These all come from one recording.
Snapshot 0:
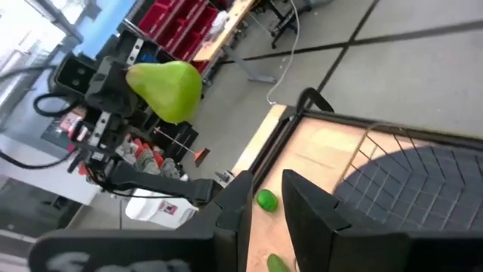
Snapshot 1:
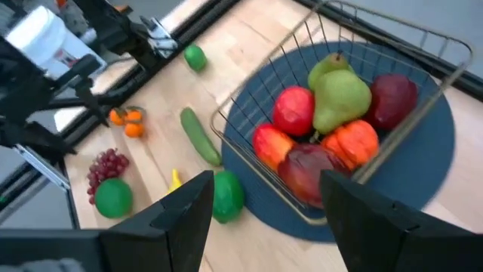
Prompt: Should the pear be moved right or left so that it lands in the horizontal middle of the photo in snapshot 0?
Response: Right

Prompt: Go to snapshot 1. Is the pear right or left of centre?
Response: Right

